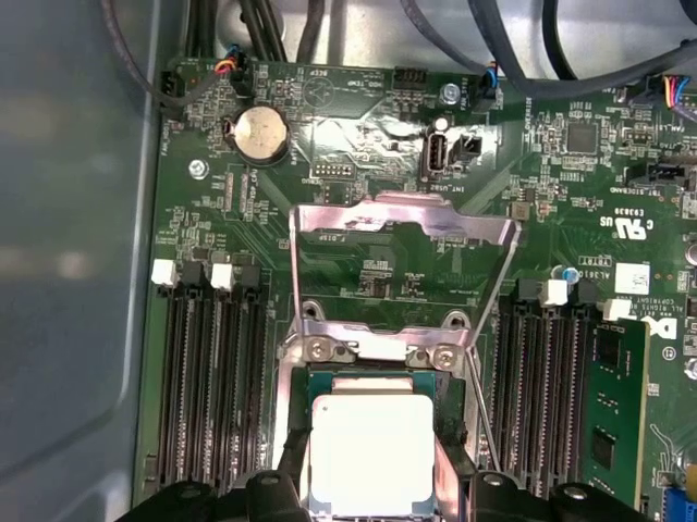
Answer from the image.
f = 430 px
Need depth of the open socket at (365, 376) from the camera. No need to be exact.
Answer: about 6 in
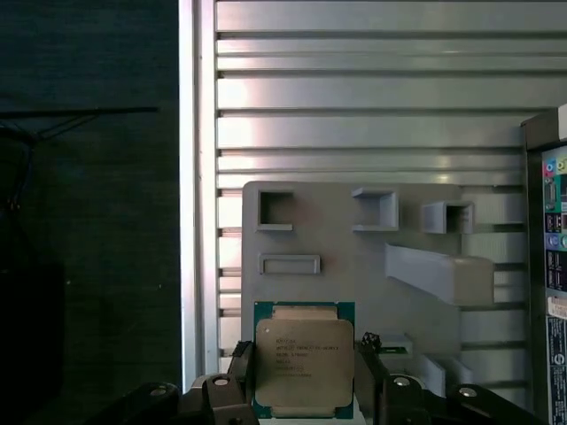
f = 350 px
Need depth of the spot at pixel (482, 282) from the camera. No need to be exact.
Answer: about 8 in
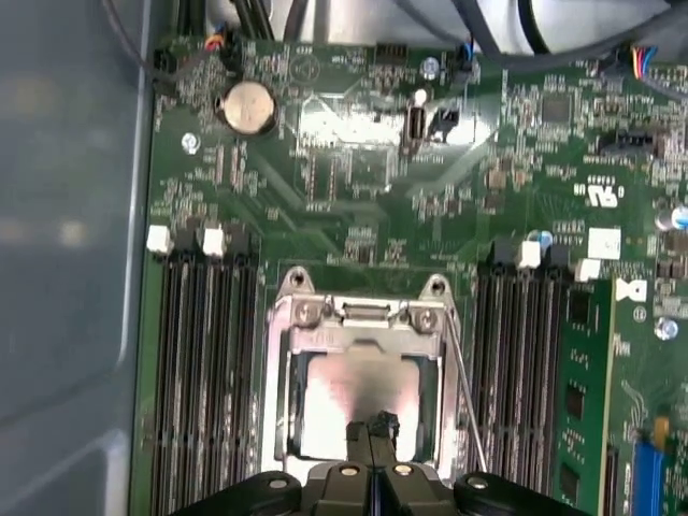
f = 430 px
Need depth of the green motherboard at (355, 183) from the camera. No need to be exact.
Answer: about 7 in
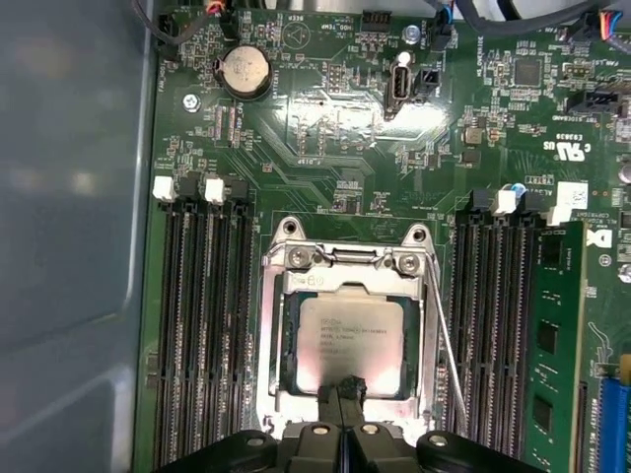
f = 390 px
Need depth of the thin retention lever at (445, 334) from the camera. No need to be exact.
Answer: about 7 in
